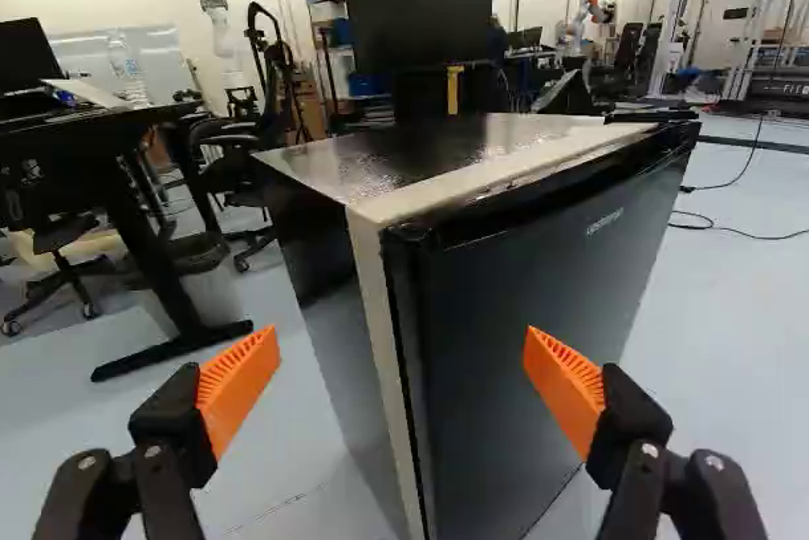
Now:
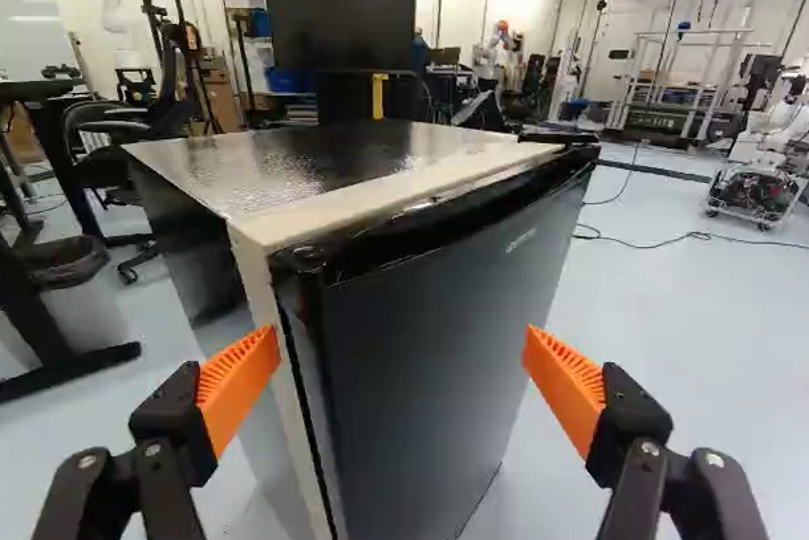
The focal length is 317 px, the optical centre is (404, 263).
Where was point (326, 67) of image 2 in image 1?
[403, 66]
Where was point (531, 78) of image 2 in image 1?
[626, 51]
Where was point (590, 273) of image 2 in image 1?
[698, 269]
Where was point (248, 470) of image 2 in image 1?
[338, 435]
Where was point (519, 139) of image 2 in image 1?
[606, 121]
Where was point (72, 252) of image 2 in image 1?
[203, 245]
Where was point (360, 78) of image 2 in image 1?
[434, 75]
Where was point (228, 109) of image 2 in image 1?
[316, 117]
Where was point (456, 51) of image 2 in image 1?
[537, 31]
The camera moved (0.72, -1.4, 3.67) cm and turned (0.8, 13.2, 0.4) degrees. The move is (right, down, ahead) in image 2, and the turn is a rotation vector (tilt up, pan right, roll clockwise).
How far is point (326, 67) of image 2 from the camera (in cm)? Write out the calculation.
In image 1: (403, 66)
Lens distortion: small
With the camera's turn undone = (403, 66) rotated by (-0.8, -13.2, -0.4) degrees = (328, 67)
Parallax in x = 328 - 326 = 2 px, too small to triangulate
Estimated depth ≈ 355.4 cm
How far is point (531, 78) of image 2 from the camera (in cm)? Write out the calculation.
In image 1: (626, 51)
Lens distortion: small
With the camera's turn undone = (626, 51) rotated by (-0.8, -13.2, -0.4) degrees = (528, 80)
Parallax in x = 528 - 531 = -3 px, too small to triangulate
Estimated depth ≈ 716.1 cm
